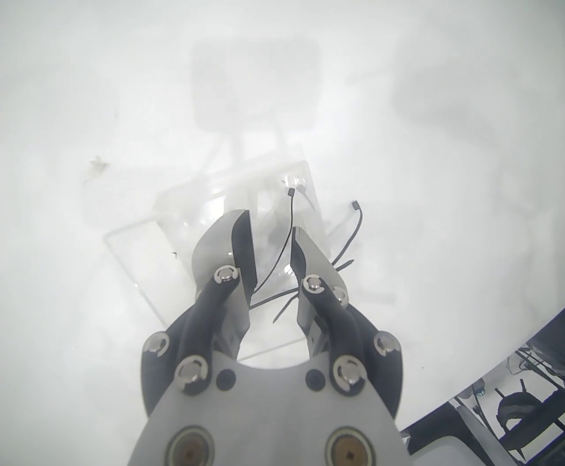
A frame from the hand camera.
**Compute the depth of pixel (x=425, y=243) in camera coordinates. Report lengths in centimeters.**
16.2 cm.

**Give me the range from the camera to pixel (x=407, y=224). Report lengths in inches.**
6.1 in.

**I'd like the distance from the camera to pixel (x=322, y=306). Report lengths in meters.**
0.072 m.

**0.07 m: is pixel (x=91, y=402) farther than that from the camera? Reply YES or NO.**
YES.

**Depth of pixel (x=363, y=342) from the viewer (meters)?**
0.070 m.

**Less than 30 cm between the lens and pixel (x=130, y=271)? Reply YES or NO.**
YES.

